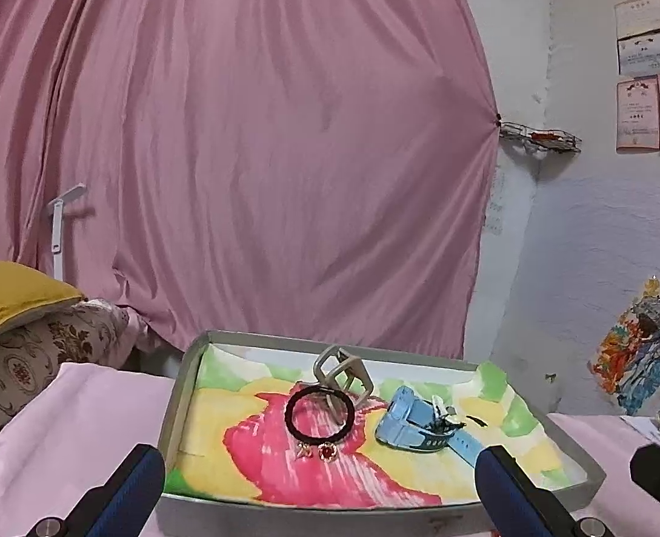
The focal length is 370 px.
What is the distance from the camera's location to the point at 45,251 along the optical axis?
1.048 m

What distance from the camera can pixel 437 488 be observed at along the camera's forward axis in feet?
0.766

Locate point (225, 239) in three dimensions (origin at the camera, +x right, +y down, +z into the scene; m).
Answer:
(-0.350, -0.104, 1.229)

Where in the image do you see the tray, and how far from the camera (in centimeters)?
[302,526], 15.6 centimeters

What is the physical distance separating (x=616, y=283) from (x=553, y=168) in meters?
0.561

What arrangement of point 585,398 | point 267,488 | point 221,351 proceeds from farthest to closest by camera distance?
1. point 585,398
2. point 221,351
3. point 267,488

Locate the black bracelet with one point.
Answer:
(320,414)

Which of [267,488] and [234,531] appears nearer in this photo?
[234,531]

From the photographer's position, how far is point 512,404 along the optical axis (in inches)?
14.55

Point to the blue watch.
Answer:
(411, 420)

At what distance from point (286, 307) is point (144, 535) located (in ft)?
3.761

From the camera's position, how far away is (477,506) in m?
0.174

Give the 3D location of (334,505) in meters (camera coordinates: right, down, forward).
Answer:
(0.004, 0.140, 0.192)

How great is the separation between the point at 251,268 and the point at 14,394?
0.896 metres

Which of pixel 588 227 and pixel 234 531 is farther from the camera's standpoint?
pixel 588 227

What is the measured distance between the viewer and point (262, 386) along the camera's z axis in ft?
1.126

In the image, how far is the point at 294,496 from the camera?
0.649ft

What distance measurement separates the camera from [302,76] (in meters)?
1.153

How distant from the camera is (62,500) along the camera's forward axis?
0.144 metres

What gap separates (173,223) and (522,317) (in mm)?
1329
